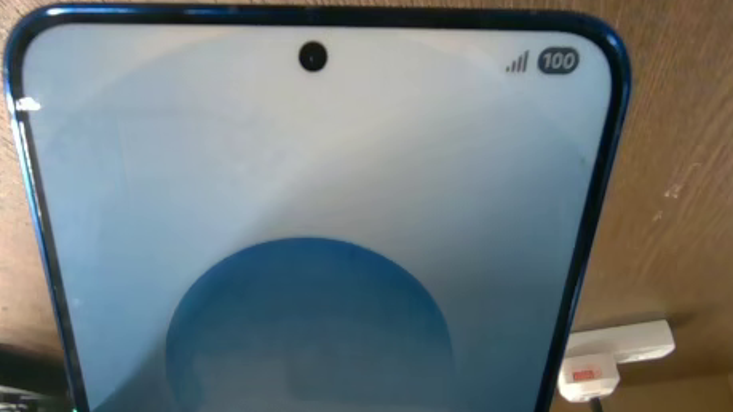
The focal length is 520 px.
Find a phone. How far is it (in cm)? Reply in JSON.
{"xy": [313, 173], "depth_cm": 6.8}
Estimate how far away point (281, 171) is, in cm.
6.8
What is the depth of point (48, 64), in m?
0.063
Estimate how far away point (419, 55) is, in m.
0.062
